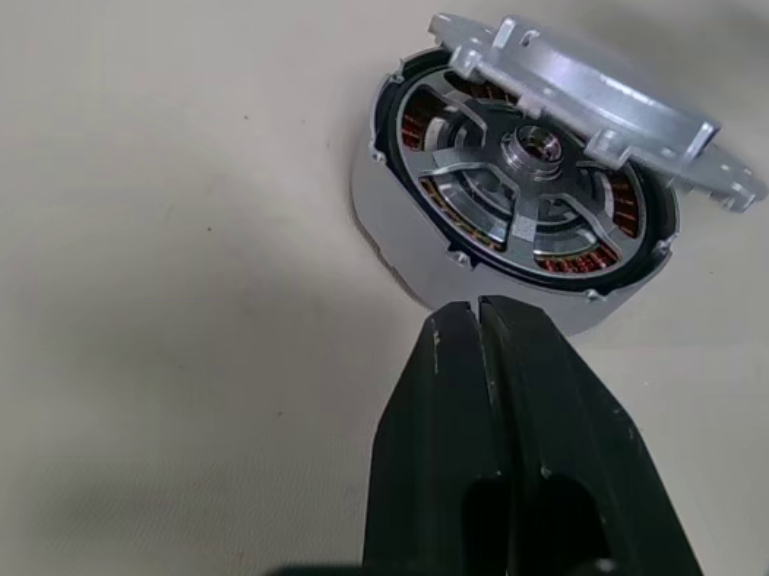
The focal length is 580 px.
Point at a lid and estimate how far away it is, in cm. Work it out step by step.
Position in the image: (560, 76)
Edge pixels: (458, 16), (755, 201)
Apparent size = sqrt((755 - 458)**2 + (201 - 16)**2) = 350 px
True size ~ 8.8 cm
Distance = focal length * true size / apparent size = 580 * 8.8 / 350 = 14.6 cm
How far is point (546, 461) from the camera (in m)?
0.060
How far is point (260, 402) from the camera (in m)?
0.127
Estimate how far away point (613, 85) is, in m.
0.134
